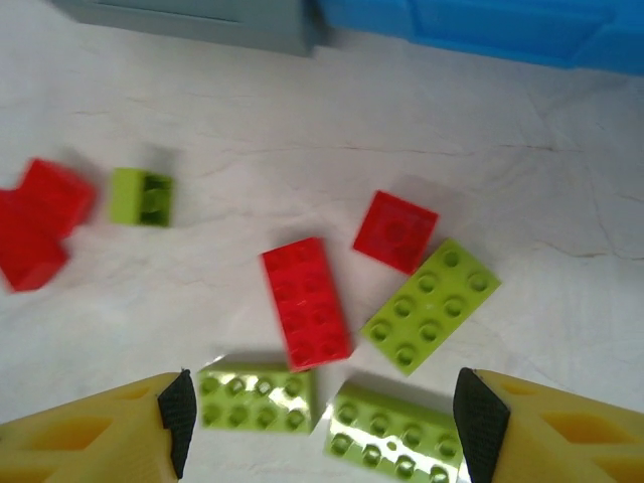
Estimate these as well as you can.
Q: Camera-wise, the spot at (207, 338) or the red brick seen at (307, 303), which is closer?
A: The red brick seen at (307, 303)
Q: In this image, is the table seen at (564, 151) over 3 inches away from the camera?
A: Yes
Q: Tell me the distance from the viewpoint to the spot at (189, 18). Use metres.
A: About 0.19 metres
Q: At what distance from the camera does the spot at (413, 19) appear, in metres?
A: About 0.17 metres
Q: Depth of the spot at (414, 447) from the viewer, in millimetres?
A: About 183 millimetres
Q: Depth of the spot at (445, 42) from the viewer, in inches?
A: About 7 inches
